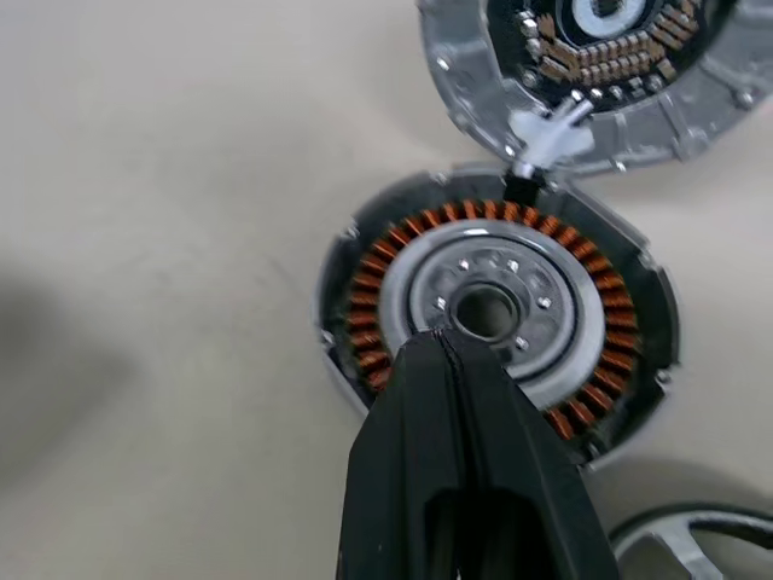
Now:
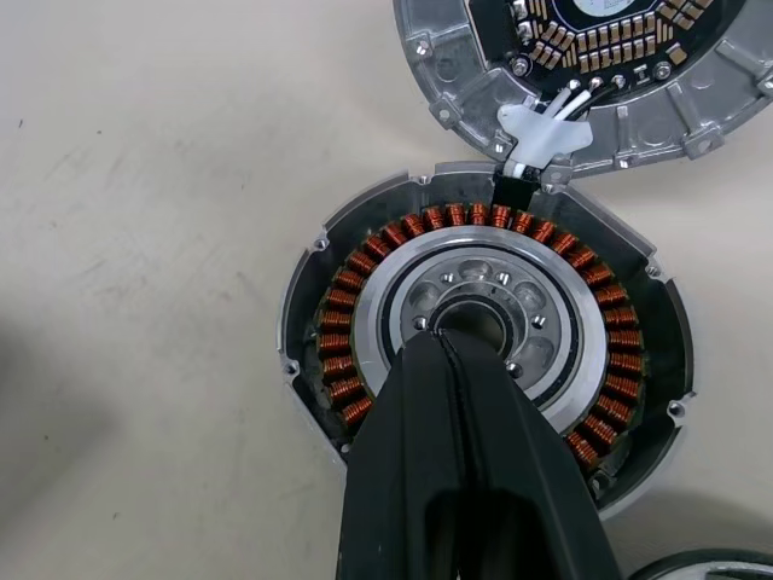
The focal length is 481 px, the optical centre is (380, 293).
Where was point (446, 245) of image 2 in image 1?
[461, 236]
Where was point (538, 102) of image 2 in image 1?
[544, 110]
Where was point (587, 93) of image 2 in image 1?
[588, 102]
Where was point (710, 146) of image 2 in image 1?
[697, 151]
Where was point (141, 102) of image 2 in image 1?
[177, 105]
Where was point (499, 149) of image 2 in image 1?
[509, 151]
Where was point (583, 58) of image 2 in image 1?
[586, 72]
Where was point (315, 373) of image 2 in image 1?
[345, 344]
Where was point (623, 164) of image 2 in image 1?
[621, 166]
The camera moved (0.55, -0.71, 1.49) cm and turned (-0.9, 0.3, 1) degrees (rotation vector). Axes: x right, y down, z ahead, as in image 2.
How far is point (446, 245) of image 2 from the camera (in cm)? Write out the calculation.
Same point in image 1: (461, 236)
Lens distortion: small
Corrected for the turn = (461, 236) rotated by (0.9, -0.3, -1) degrees = (457, 227)
Disparity in y = 227 − 245 = -18 px
Pixels from centre = 227 − 293 = -66 px
Depth = (focal length × move down − pixels from centre × move ahead) / disparity = (481 × (-0.71) − (-66) × 1.49) / (-18) = (-341.51 − (-98.34)) / (-18) = -243.17 / (-18) = 13.5 cm
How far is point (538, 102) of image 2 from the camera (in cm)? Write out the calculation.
Same point in image 1: (544, 110)
Lens distortion: small
Corrected for the turn = (544, 110) rotated by (0.9, -0.3, -1) degrees = (539, 99)
Disparity in y = 99 − 102 = -3 px, too small to triangulate
Depth by eye ≈ 12.2 cm
